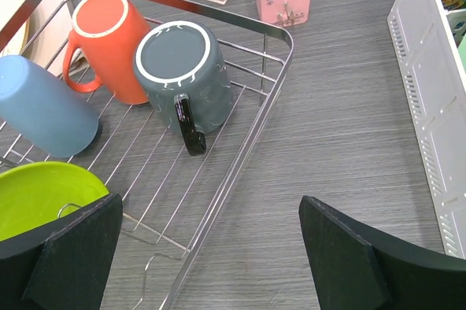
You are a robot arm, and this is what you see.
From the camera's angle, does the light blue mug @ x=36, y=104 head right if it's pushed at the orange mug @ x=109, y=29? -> yes
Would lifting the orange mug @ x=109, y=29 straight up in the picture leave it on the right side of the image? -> no
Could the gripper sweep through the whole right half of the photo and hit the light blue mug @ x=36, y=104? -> no
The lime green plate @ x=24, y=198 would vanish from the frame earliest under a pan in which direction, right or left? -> right
